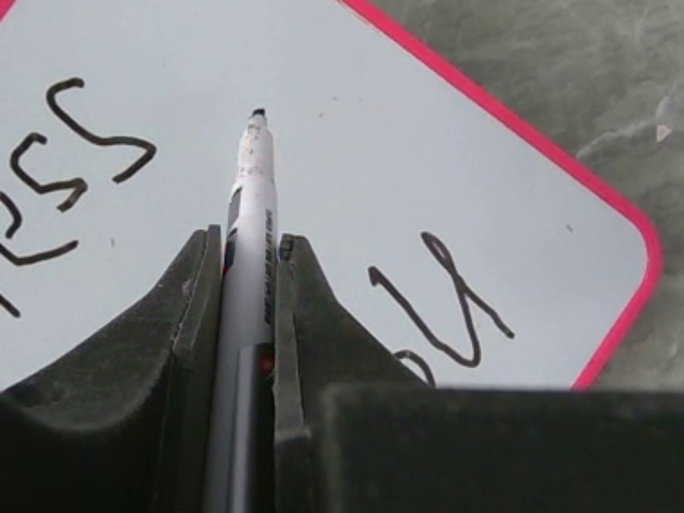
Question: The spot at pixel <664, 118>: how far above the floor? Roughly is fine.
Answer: 0 inches

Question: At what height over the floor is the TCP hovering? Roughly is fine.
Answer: 10 inches

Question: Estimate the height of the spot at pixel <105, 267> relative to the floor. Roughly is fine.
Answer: 5 inches

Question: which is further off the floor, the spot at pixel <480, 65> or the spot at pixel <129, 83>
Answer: the spot at pixel <129, 83>

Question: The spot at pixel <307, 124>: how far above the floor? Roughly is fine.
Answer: 5 inches

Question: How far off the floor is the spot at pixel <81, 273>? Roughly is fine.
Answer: 5 inches

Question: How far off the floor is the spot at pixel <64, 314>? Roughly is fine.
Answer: 5 inches

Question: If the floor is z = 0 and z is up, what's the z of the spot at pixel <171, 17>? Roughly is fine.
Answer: 6 inches

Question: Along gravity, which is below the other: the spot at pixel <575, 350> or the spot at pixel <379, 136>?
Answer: the spot at pixel <575, 350>

